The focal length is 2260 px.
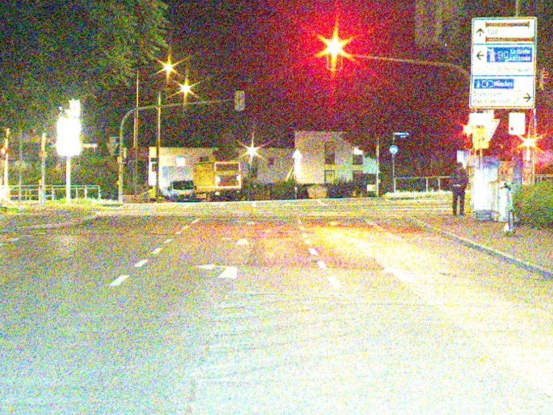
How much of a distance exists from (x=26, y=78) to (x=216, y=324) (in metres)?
37.3

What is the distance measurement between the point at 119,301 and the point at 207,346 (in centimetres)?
590

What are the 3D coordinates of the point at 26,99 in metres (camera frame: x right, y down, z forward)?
(-6.52, -2.79, 59.00)

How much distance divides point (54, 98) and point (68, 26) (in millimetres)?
2608

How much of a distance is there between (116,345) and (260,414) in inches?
209

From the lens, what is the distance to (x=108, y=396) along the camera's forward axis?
49.3ft

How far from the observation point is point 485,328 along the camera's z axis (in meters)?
22.2

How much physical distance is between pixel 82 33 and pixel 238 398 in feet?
149

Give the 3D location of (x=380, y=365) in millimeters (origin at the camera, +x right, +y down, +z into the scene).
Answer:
(802, 1219, 17549)

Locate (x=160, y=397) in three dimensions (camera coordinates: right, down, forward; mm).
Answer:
(-769, 1254, 15058)

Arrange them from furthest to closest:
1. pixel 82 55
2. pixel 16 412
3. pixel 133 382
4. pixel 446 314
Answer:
pixel 82 55, pixel 446 314, pixel 133 382, pixel 16 412

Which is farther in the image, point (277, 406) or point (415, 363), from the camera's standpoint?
point (415, 363)

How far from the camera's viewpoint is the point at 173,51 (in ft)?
210

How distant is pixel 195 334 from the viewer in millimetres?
20240

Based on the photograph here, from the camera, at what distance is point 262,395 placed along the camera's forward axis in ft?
50.0

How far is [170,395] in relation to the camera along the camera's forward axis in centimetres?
1513

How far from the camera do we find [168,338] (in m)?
20.2

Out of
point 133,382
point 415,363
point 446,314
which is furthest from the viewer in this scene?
point 446,314

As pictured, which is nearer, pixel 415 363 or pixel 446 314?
pixel 415 363

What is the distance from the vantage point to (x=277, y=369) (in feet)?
56.7

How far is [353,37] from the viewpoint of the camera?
7937cm

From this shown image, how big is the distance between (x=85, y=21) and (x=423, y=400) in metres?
45.9
